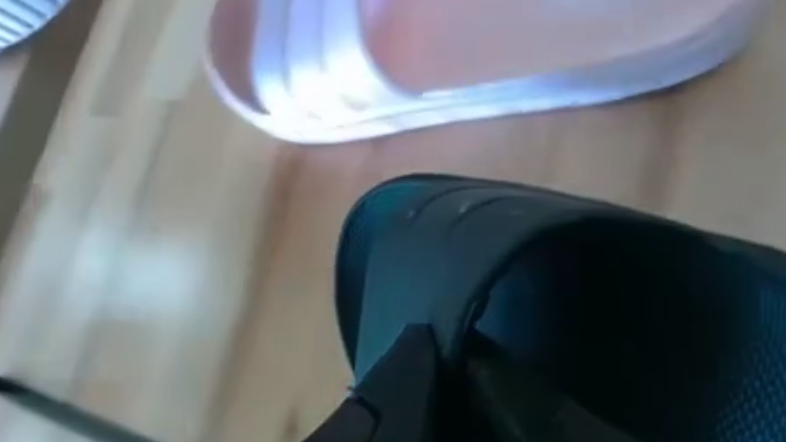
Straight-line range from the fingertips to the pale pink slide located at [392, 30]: 7 inches.
